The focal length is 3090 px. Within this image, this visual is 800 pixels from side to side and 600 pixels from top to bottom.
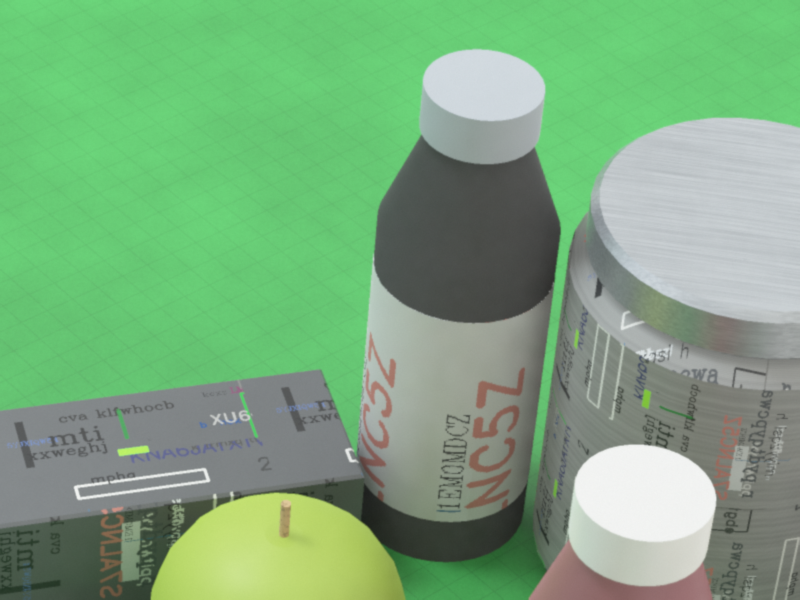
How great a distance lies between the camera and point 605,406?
0.765m

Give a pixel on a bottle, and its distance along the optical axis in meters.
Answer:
(459, 316), 0.772 meters

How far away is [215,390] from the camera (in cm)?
82.0

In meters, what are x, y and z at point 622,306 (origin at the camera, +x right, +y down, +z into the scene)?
(0.054, 0.002, 0.753)

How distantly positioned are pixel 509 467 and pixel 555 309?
109mm

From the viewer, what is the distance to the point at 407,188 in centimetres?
76.7

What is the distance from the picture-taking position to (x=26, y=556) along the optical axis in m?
0.783

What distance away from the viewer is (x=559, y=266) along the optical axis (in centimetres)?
92.8

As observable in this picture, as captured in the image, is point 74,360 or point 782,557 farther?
point 74,360

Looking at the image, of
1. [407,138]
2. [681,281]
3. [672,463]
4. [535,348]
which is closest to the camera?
[672,463]

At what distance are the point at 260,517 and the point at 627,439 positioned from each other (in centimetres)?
9.3

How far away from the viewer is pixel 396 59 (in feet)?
3.300

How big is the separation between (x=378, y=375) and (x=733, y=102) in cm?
24.6

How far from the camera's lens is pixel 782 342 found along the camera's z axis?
0.736m

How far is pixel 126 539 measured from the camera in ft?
2.589

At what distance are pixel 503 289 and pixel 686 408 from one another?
5.6cm

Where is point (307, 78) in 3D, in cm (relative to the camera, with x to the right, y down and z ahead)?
(-3.0, -7.1, 99.4)

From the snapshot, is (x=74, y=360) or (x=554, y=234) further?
(x=74, y=360)
